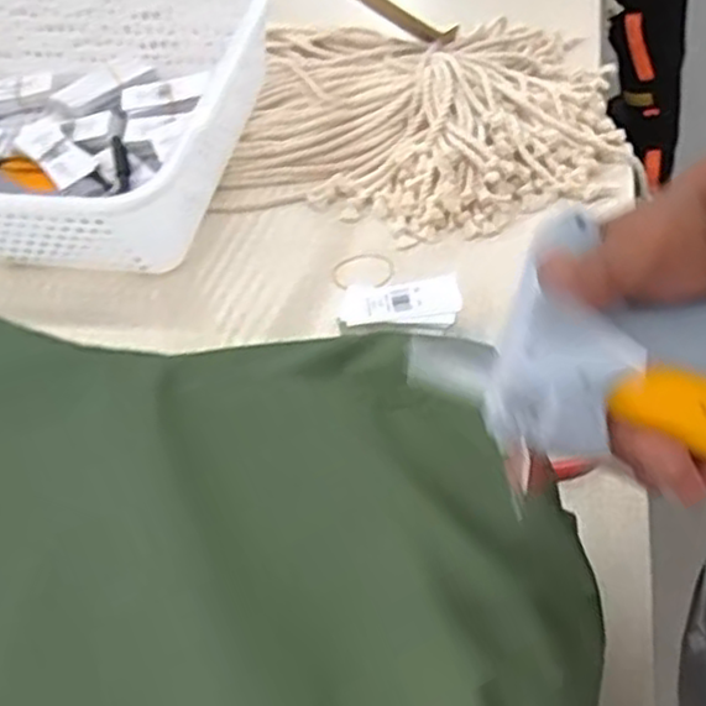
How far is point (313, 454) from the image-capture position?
1.353ft

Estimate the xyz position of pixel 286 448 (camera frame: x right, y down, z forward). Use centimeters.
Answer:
(-2.9, 4.3, 41.7)

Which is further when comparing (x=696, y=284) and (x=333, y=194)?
(x=333, y=194)

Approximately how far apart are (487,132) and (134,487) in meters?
0.479

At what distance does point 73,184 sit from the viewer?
78.5 cm

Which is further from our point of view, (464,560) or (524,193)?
(524,193)

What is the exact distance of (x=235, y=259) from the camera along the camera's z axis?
74.3 cm

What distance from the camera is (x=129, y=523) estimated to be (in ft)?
1.297

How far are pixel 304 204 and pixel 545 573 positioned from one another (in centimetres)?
50.1

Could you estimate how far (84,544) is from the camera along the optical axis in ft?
1.285

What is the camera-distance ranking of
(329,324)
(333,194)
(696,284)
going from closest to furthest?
(696,284)
(329,324)
(333,194)

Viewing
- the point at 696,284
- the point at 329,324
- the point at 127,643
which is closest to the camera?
the point at 696,284

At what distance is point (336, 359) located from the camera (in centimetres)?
46.2

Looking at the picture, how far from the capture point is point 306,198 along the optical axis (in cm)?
78.4

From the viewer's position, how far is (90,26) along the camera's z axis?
903 millimetres

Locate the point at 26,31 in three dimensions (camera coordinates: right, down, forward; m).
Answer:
(-0.323, -0.325, 0.910)

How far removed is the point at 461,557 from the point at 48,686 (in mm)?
158

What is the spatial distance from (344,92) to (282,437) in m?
0.492

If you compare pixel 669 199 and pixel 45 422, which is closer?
pixel 669 199

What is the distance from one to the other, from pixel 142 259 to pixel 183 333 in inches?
2.87

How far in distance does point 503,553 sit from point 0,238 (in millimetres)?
518

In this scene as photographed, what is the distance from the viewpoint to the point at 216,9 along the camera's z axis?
850mm

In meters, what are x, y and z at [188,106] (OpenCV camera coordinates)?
(-0.149, -0.228, 0.816)
